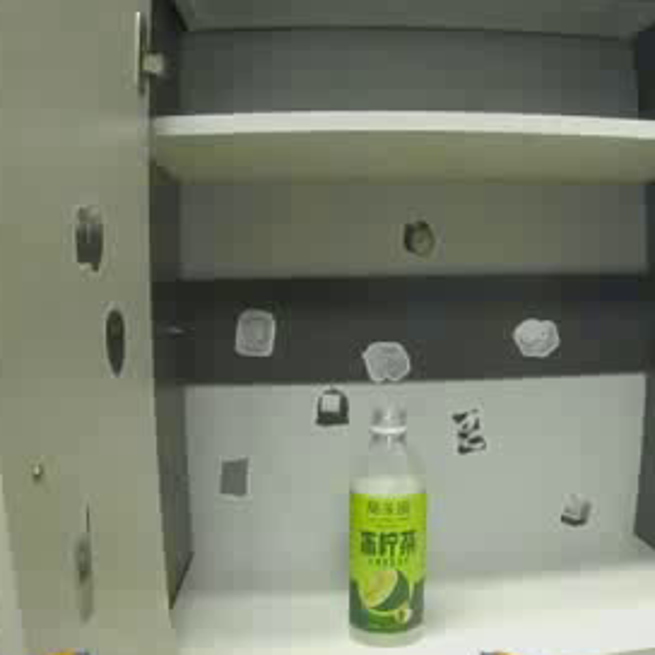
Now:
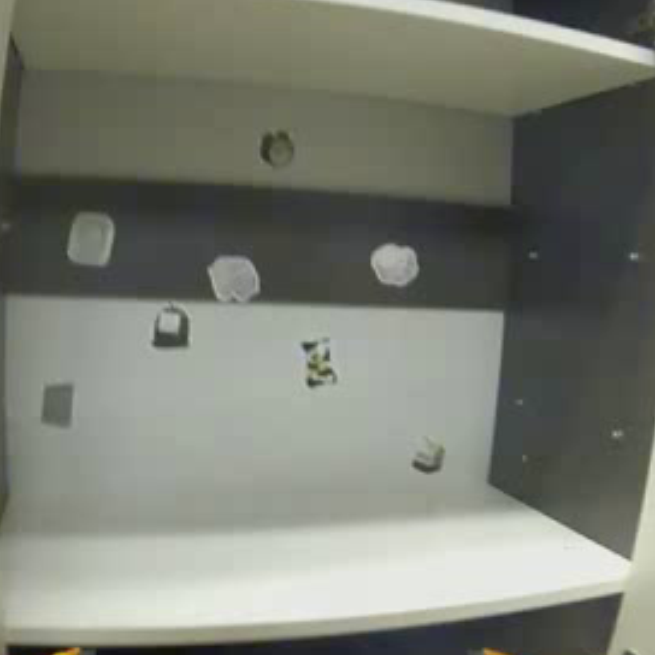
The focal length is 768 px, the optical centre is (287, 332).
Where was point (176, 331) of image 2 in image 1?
[337, 409]
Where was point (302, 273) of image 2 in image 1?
[449, 351]
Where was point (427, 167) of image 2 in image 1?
[562, 241]
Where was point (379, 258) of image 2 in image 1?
[521, 333]
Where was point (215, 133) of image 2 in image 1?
[359, 227]
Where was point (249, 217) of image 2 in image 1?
[397, 303]
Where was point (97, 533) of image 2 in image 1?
[268, 591]
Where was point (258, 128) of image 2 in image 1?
[399, 220]
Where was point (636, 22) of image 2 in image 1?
out of view
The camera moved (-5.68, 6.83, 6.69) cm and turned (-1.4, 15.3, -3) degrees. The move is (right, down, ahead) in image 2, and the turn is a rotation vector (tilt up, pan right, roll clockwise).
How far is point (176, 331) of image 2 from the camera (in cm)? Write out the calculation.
Same point in image 1: (337, 409)
Lens distortion: too large to triangulate
Depth ≈ 67.3 cm
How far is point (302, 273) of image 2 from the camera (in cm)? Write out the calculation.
Same point in image 1: (449, 351)
Lens distortion: too large to triangulate
Depth ≈ 70.1 cm
